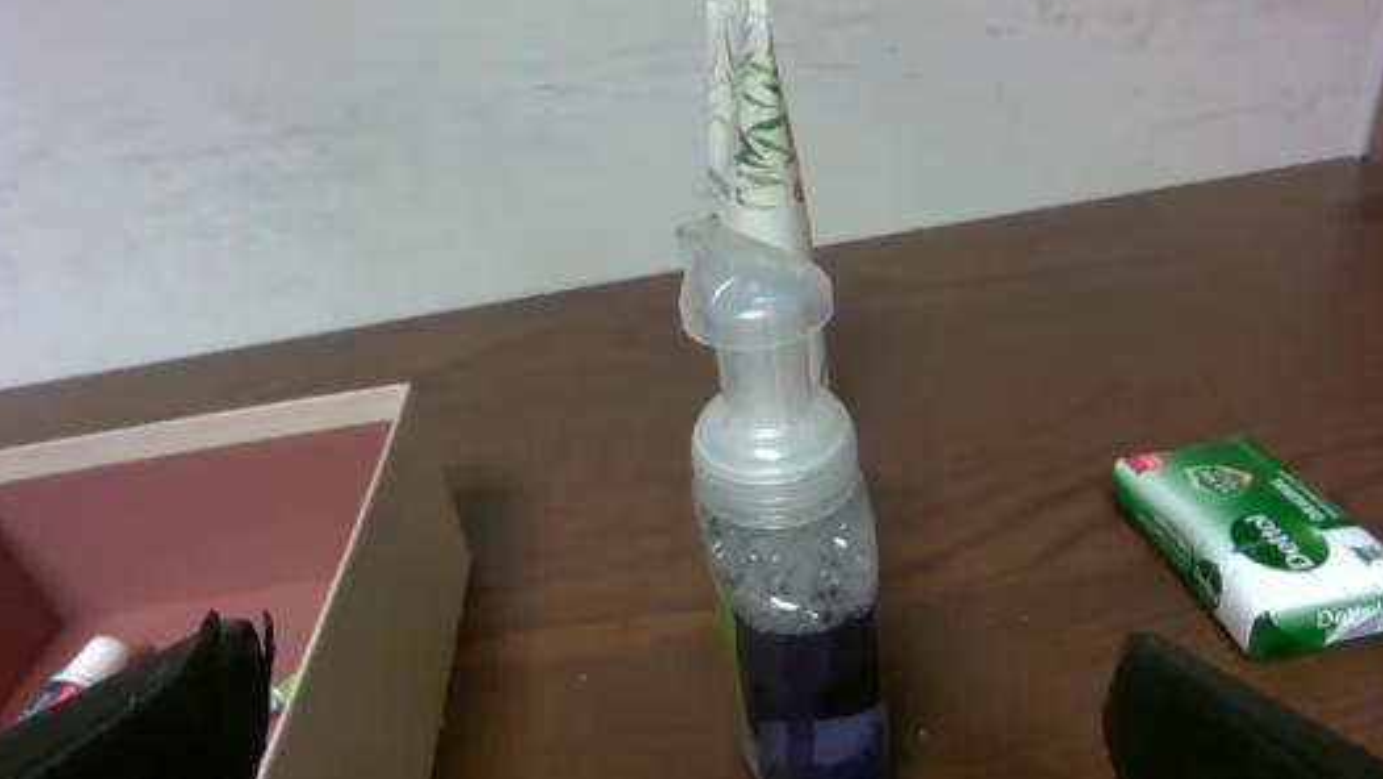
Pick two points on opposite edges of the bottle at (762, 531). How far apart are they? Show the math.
Actual size ≈ 4.0 cm
Edges: (705, 542), (868, 513)
Size in the image = sqrt((868 - 705)^2 + (542 - 513)^2) = 166 px
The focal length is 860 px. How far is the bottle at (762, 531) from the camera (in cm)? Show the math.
Distance from the camera = focal length * actual size / size in the image = 860 * 4.0 / 166 = 20.7 cm
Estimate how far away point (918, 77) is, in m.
0.556
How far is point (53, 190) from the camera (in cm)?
53.3
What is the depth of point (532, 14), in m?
0.506
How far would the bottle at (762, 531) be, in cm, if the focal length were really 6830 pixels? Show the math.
Distance from the camera = focal length * actual size / size in the image = 6830 * 4.0 / 166 = 164.6 cm
